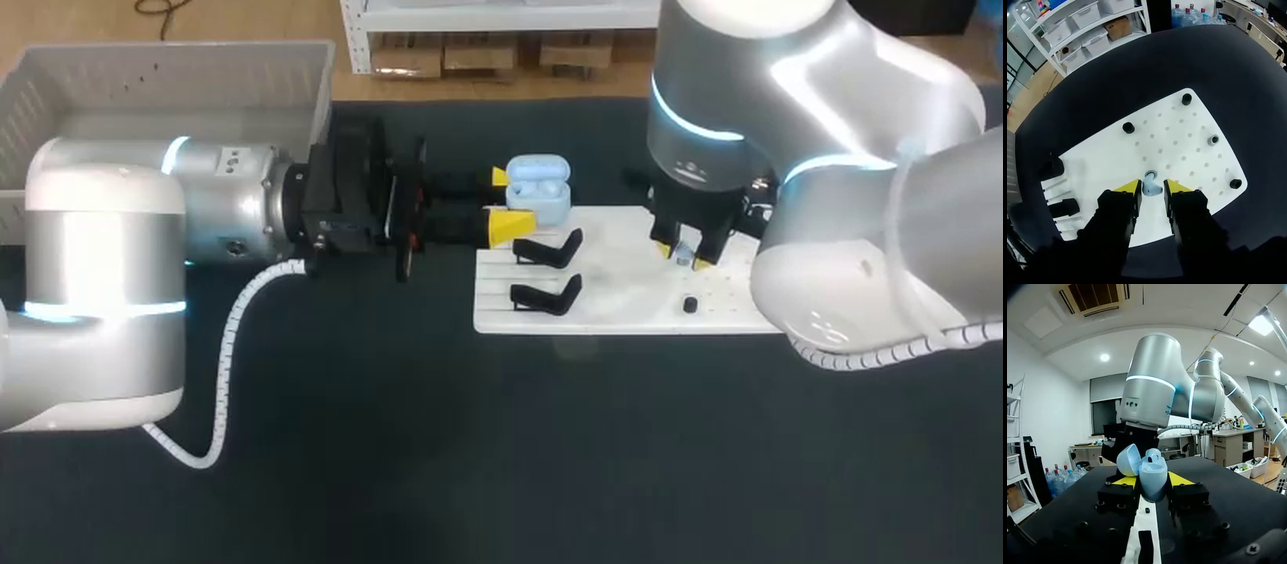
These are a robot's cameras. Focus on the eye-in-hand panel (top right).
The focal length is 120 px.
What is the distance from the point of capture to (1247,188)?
0.370 ft

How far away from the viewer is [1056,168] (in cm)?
12.9

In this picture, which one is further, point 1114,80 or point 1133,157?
point 1114,80

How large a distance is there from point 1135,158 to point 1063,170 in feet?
0.365

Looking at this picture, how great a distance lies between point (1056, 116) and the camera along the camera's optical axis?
191 mm

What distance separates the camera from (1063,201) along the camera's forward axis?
0.342 feet

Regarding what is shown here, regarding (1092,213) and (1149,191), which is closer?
(1149,191)

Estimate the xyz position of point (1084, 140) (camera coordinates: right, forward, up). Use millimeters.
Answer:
(-88, 158, -2)

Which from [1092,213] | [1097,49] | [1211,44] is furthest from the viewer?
[1097,49]

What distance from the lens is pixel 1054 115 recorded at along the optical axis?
0.632 feet

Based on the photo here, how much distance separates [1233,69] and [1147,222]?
11.04 inches

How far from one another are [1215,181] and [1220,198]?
0.022m

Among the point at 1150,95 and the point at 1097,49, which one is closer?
the point at 1150,95

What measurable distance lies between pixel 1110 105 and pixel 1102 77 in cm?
7.0

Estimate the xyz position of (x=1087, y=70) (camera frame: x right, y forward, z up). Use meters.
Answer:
(-0.127, 0.207, 0.142)

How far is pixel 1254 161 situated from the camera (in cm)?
11.9

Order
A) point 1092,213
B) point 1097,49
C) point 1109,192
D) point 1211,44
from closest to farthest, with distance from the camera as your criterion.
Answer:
1. point 1109,192
2. point 1092,213
3. point 1211,44
4. point 1097,49

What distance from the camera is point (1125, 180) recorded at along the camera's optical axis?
13.6cm

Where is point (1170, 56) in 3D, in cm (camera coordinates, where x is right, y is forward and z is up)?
(3.9, 18.1, 15.0)

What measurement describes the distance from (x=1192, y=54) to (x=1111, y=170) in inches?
9.18

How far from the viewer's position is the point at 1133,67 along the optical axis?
0.185 meters

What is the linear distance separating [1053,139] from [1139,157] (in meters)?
0.169

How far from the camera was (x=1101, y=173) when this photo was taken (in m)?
0.142
